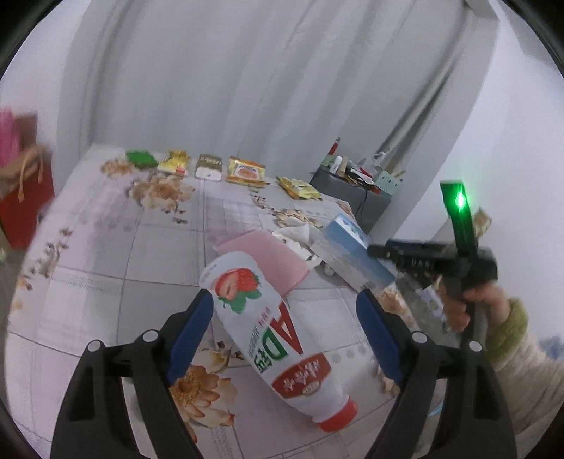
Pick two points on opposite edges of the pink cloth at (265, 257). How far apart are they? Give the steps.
True size ≈ 10.8 cm
Endpoints: (234, 236), (300, 281)
Size in the image = sqrt((300 - 234)^2 + (281 - 236)^2) = 80 px
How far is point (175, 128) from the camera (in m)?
0.81
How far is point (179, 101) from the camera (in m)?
0.74
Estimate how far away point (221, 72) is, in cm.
71.2
